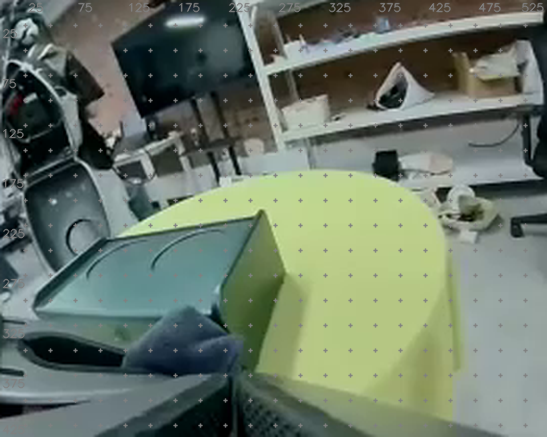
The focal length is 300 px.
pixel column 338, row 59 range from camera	7.3 ft
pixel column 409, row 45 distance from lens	6.7 ft
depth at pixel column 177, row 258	1.0 ft
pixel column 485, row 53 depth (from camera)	6.1 ft
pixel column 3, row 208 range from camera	12.2 ft
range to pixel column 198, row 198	2.3 ft
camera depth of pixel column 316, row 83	7.8 ft
